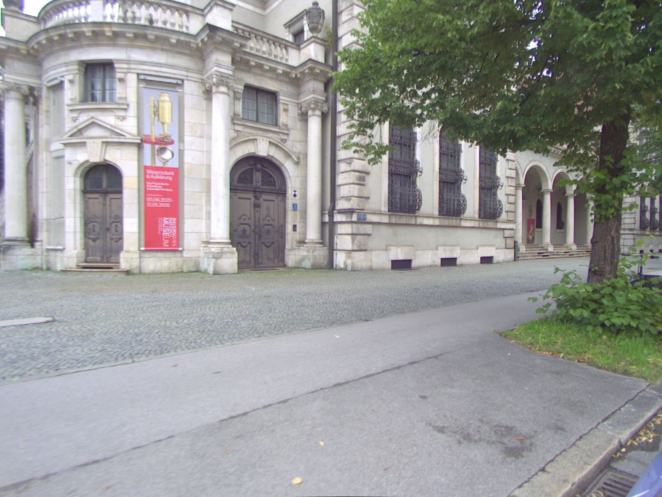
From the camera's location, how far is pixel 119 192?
1315 centimetres

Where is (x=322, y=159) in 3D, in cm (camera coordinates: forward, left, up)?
(1575, 32, 330)

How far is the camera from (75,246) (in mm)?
13176

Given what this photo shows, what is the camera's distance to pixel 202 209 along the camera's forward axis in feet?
44.6

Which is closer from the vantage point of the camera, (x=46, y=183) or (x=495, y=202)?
(x=46, y=183)

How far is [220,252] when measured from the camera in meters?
12.8

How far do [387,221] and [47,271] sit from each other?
455 inches

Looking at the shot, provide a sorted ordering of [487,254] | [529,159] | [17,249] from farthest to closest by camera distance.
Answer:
[529,159]
[487,254]
[17,249]

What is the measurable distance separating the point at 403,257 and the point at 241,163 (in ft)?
22.8

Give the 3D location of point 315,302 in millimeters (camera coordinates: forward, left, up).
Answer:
(8679, 322, -1086)

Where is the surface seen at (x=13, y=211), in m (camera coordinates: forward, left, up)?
(13.97, 10.44, 1.16)

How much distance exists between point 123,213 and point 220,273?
3454 mm

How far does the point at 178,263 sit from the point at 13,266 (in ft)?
18.3

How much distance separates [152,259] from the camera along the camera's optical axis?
1311 cm

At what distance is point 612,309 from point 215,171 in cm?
1099

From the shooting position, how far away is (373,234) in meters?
15.1

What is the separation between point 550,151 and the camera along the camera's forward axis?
597cm

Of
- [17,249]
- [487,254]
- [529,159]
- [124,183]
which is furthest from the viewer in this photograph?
[529,159]

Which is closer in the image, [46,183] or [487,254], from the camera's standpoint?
[46,183]

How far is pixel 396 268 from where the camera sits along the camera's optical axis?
617 inches

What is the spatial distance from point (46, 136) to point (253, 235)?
7.37 metres

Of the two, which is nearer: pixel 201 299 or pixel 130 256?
pixel 201 299

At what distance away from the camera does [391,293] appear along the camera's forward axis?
390 inches
